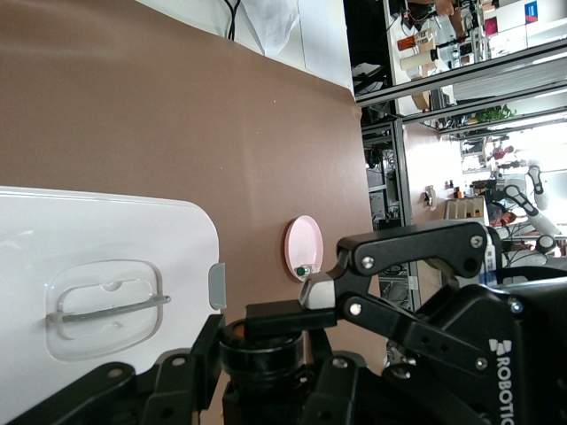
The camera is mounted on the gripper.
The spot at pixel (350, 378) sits 10.8 cm from the camera.
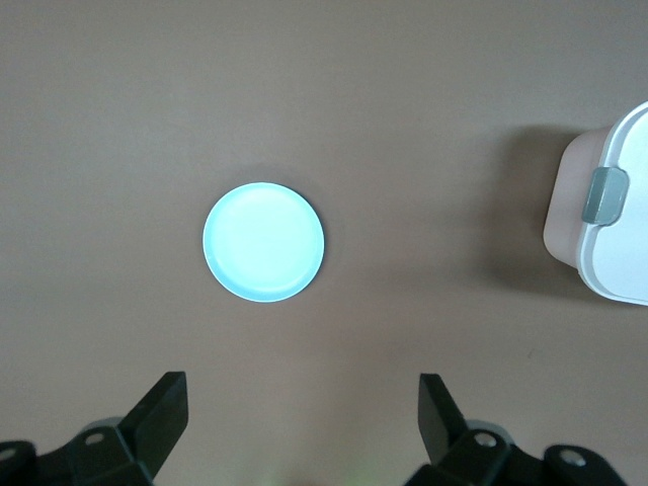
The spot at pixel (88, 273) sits 63.5 cm from the camera.
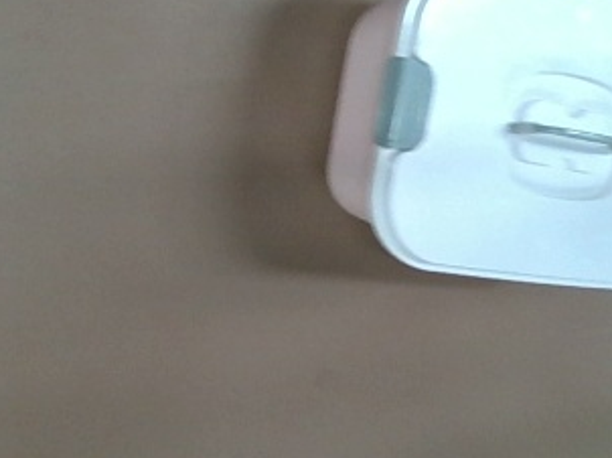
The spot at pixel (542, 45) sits 61.3 cm from the camera.
